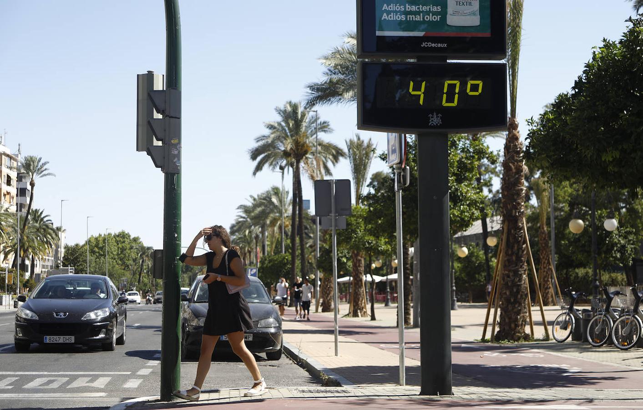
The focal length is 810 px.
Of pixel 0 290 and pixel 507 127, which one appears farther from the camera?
pixel 0 290

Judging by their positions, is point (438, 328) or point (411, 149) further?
point (411, 149)

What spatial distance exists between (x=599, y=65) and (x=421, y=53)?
18.2 feet

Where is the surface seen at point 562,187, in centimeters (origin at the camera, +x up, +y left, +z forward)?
(111, -1566, 5253)

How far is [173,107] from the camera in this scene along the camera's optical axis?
27.6 feet

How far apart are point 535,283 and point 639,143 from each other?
8026 mm

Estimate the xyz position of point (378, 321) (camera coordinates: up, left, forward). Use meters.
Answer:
(-4.69, -2.30, 32.50)

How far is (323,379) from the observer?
1062 centimetres

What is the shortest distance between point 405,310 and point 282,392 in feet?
64.6

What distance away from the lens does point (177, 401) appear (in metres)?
8.21

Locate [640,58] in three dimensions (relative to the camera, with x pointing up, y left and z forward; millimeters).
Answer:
(2211, -4800, 12195)

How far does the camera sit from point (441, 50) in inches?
330

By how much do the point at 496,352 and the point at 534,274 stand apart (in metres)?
3.36

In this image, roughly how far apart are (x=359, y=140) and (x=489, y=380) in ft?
97.4

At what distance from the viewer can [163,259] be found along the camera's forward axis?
8.28m

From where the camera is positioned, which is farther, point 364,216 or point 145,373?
point 364,216

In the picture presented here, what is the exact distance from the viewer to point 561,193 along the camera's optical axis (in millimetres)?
57594

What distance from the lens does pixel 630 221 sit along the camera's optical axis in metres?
47.0

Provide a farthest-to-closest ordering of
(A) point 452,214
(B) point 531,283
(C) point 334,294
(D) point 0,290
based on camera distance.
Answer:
(D) point 0,290 → (B) point 531,283 → (A) point 452,214 → (C) point 334,294

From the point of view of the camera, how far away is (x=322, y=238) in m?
55.7

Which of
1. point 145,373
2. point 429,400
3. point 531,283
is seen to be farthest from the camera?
point 531,283

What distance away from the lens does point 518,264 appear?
742 inches

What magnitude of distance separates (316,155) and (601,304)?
95.3ft
